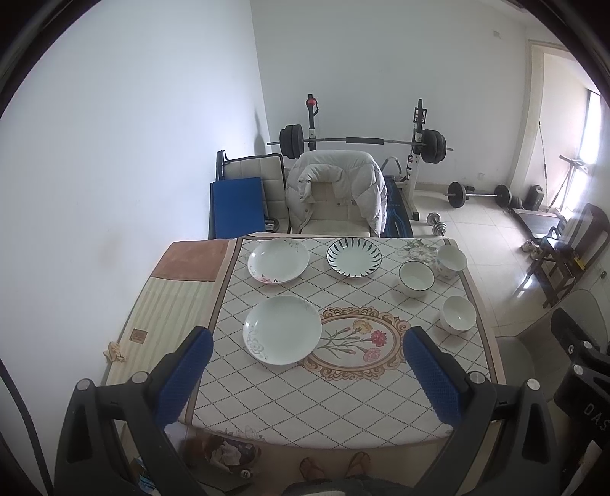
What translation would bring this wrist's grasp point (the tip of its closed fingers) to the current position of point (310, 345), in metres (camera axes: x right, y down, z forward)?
(0.011, 0.178, 0.425)

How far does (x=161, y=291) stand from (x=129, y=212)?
0.308m

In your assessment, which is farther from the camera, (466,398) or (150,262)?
(150,262)

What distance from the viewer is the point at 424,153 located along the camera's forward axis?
1.735m

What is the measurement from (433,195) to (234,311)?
8.142ft

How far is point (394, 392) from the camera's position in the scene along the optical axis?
44.9 cm

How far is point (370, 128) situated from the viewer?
1966mm

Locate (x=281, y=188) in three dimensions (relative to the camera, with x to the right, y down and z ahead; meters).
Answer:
(-0.142, -0.418, 1.323)

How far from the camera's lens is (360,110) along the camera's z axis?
1.855 metres

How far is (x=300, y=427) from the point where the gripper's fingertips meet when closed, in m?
0.435

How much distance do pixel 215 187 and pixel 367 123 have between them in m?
1.611

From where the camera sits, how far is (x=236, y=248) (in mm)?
835

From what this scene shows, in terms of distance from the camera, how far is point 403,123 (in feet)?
6.130

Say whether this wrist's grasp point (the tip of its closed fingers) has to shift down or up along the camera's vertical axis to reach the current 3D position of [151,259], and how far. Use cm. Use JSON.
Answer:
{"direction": "up", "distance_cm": 3.7}

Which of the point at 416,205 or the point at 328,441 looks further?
the point at 416,205

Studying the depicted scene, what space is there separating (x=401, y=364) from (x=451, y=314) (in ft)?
0.726

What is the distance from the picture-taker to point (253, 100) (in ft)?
5.403

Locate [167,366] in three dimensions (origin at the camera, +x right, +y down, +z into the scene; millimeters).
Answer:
(-61, 47, 82)

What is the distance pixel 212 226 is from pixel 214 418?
3.366 feet

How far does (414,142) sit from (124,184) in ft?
6.918

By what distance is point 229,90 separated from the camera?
1.209 m

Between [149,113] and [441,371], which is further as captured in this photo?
[149,113]

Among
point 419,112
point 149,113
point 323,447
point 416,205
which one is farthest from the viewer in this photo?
point 416,205

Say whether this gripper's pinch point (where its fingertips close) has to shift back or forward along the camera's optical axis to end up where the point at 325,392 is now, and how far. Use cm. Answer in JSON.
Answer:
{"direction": "forward", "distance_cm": 33.8}

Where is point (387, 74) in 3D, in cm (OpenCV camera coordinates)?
(74.5, -169.1, 153.8)

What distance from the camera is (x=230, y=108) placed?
4.208 feet

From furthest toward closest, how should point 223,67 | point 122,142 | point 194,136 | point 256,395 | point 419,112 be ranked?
point 419,112 → point 223,67 → point 194,136 → point 122,142 → point 256,395
